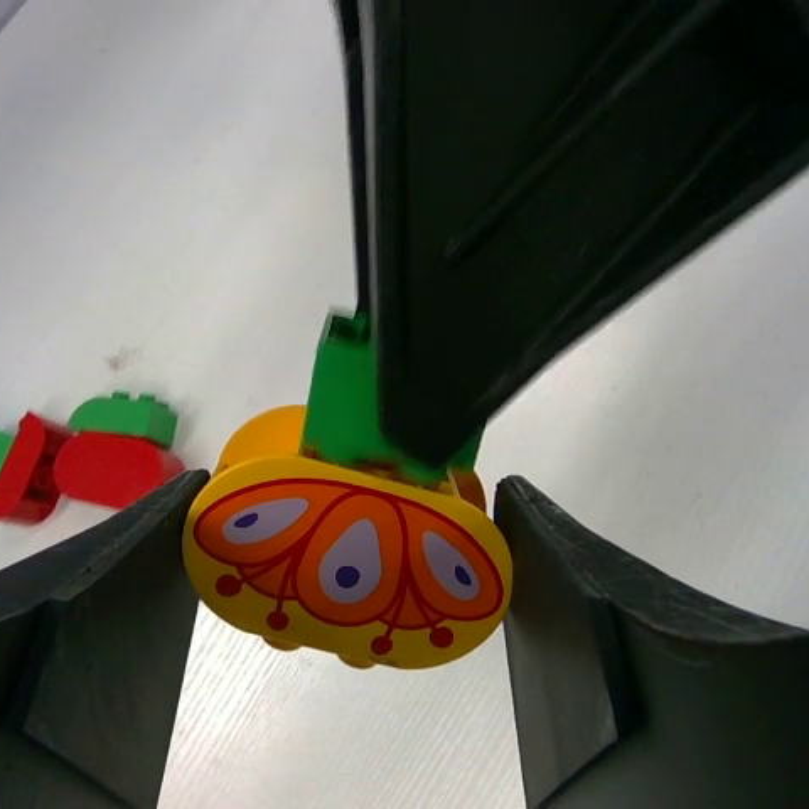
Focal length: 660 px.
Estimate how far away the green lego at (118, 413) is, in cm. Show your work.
True span ≈ 5.1 cm
Edge pixels: (81, 406), (175, 424)
Apparent span = √((175 − 81)² + (424 − 406)²) = 96 px
Depth = focal length × true span ÷ apparent span = 660 × 5.1 ÷ 96 = 35.1 cm
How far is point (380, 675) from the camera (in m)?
0.324
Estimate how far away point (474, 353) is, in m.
0.105
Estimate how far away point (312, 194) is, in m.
0.405
